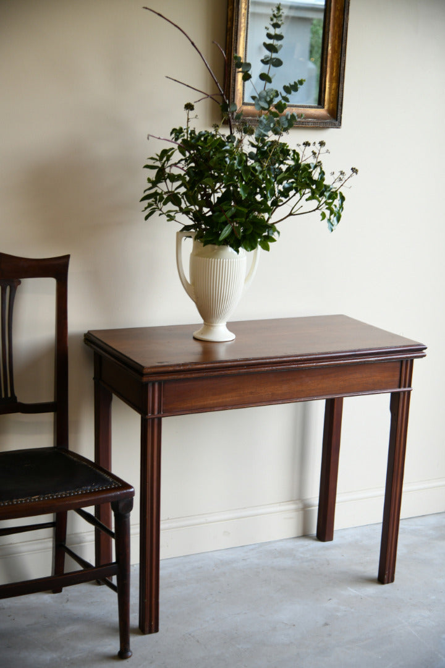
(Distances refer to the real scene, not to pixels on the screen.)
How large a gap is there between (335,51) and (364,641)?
191 centimetres

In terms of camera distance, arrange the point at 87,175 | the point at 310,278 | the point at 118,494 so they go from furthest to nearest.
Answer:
the point at 310,278 > the point at 87,175 > the point at 118,494

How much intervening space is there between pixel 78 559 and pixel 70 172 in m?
1.18

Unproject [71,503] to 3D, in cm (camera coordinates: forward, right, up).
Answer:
(175, -38, -42)

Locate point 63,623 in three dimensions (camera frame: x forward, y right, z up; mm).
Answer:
(2094, -480, -871)

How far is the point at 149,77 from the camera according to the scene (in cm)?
221

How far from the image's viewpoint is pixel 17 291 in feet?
7.08

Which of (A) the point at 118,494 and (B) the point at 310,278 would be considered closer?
(A) the point at 118,494

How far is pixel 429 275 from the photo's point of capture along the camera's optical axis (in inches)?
109

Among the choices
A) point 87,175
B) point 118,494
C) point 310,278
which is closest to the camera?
point 118,494

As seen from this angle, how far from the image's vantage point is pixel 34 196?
7.00 feet

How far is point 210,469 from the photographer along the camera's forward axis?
254 centimetres

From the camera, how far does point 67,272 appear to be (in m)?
2.09

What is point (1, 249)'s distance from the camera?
6.95 ft

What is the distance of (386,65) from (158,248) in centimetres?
109

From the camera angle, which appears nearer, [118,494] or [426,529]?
[118,494]

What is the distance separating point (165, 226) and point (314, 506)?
1.24 m

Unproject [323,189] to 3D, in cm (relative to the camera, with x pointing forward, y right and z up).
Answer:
(208, 30, 43)

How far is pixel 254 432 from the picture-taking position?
2594mm

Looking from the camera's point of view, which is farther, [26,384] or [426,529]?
[426,529]

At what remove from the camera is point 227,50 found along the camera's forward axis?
225 cm

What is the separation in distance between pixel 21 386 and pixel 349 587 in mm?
1286

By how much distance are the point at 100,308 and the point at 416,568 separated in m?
1.46
